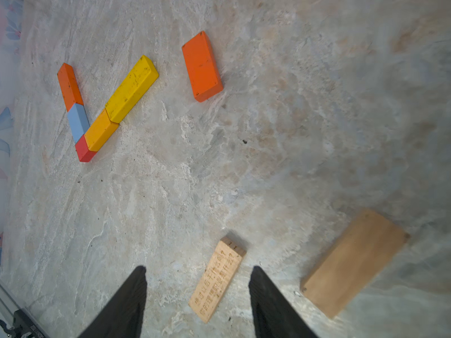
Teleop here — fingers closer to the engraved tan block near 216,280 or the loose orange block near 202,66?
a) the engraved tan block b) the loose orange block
a)

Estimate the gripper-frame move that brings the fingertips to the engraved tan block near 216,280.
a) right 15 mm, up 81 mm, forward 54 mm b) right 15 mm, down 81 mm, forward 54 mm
b)

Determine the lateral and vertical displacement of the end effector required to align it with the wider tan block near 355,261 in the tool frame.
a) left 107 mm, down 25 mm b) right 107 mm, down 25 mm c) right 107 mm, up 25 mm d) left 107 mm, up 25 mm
b)

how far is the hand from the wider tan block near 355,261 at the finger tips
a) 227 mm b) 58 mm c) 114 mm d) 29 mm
c)

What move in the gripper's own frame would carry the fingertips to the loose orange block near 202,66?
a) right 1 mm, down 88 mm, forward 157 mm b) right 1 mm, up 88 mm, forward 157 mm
b)

